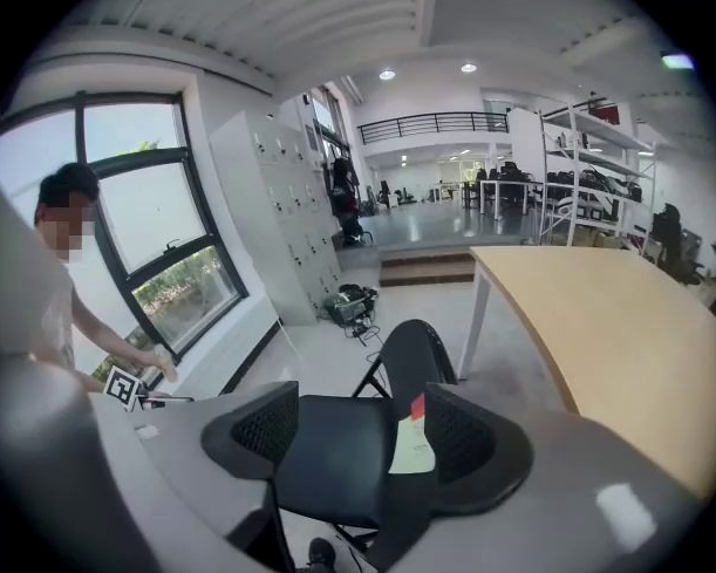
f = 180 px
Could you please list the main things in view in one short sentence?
I can see a black folding chair, a pale wooden table, a pale green sheet, grey lockers, a large window, metal shelves and a person by the window.

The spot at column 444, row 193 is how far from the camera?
About 4.47 meters.

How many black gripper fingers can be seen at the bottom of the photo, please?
Two fingers.

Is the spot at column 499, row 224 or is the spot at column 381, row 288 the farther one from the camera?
The spot at column 499, row 224.

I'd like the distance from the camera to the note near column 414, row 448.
About 0.17 meters.

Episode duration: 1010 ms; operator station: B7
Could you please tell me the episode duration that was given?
1010 ms

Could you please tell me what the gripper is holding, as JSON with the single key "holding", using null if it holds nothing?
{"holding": null}

